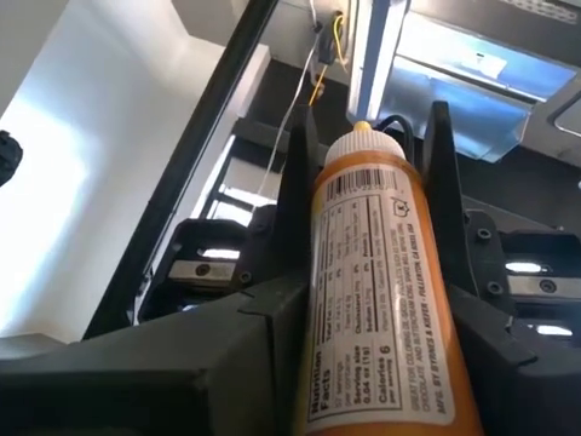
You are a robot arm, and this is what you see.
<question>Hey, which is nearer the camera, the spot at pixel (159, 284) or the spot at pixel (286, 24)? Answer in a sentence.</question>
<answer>In this photo, of the spot at pixel (159, 284) and the spot at pixel (286, 24), the one closer to the camera is the spot at pixel (159, 284).</answer>
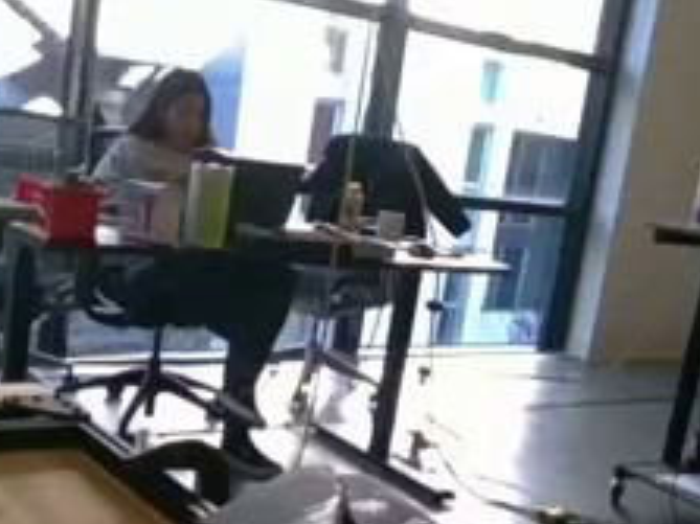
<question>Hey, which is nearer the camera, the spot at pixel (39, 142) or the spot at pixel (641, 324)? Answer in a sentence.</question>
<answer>In this photo, of the spot at pixel (39, 142) and the spot at pixel (641, 324), the one closer to the camera is the spot at pixel (39, 142).</answer>
